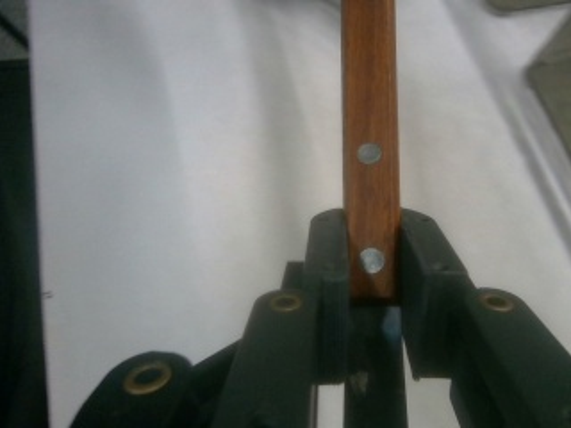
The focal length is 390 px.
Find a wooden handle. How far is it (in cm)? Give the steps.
Pixel: (359, 122)
Endpoints: (345, 151), (396, 150)
Span in pixels = sqrt((396 - 345)^2 + (151 - 150)^2) = 51 px
Physical span ≈ 1.2 cm
Depth = focal length * physical span / span in pixels = 390 * 1.2 / 51 = 9.2 cm
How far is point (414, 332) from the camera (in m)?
0.079
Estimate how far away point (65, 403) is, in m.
0.135
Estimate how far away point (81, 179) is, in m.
0.161
